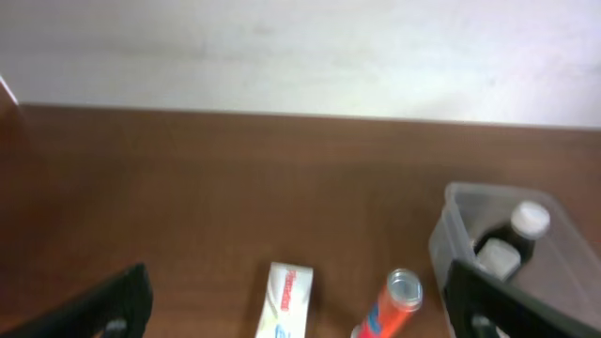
The lateral offset of the container at (558, 277) from the gripper fingertips is 0.298 m right.
In the wrist camera image, the vertical offset of the container at (558, 277) from the gripper's pointing line is 0.195 m down.
Ignoring sideways offset, the container at (558, 277) is ahead of the fingertips along the approach axis by 0.190 m.
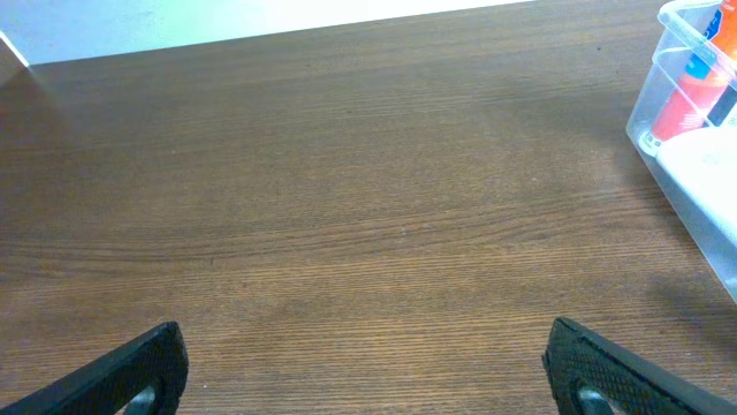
The lateral offset of the container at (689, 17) from the gripper fingertips is 0.225 m right.
In the wrist camera image, the vertical offset of the container from the gripper's pointing line is 0.078 m up.
Ignoring sideways offset, the container is ahead of the fingertips along the approach axis by 0.224 m.
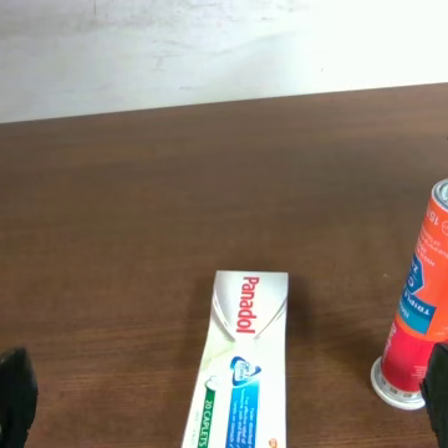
The lateral offset of the white Panadol box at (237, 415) from the gripper fingertips is 0.002 m right.
In the wrist camera image, the vertical offset of the white Panadol box from the gripper's pointing line is 0.103 m down.
Ignoring sideways offset, the white Panadol box is ahead of the fingertips along the approach axis by 0.070 m.
